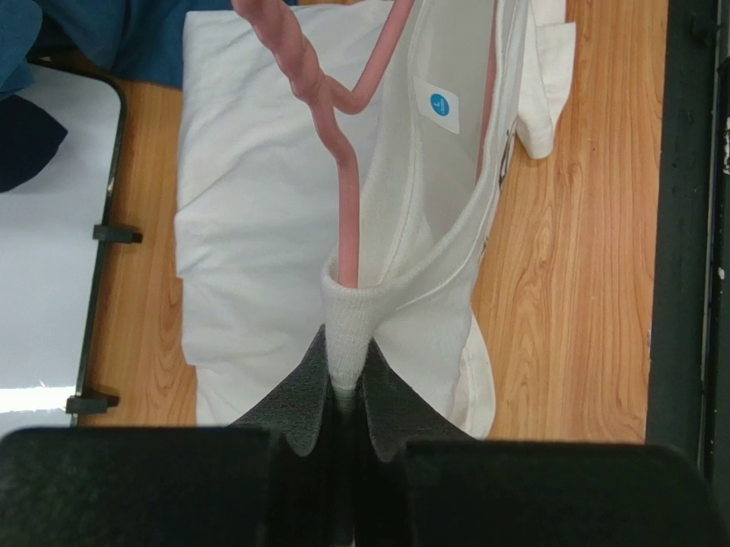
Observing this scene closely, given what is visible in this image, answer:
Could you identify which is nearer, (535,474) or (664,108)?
(535,474)

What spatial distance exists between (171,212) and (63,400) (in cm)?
18.1

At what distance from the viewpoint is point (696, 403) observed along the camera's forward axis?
0.34m

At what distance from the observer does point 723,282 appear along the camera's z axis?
33.6 cm

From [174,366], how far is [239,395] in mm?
91

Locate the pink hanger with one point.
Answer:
(349, 205)

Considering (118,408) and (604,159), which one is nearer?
(604,159)

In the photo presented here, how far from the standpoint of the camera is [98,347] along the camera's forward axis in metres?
0.43

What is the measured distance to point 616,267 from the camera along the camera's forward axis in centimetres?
35.2

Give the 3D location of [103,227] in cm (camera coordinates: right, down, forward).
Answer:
(-22.1, -3.9, 40.8)

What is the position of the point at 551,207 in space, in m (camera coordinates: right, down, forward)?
(0.136, -0.048, 0.365)

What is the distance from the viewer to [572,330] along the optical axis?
353mm

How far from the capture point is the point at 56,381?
0.39 meters

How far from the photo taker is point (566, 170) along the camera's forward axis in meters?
0.37

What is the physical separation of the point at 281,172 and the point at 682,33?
31.1 cm

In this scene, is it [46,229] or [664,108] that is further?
[46,229]

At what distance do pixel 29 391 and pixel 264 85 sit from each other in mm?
310

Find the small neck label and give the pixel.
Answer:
[440,105]

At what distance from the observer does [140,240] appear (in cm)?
43.5
